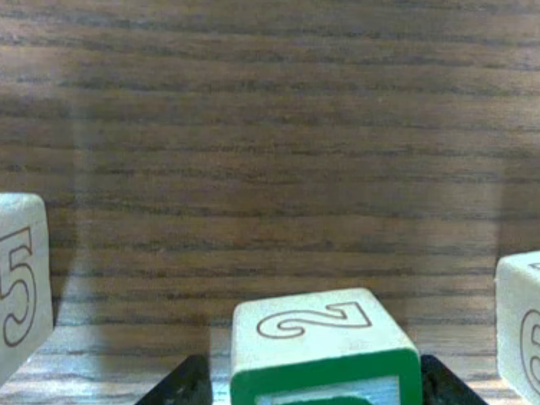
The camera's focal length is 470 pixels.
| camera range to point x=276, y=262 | 99 mm |
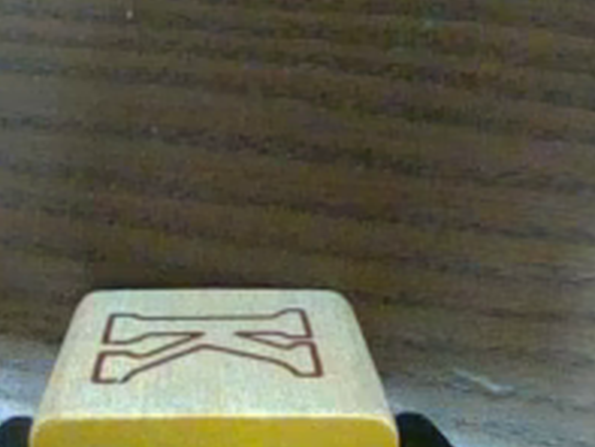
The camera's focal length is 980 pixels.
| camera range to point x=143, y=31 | 101 mm |
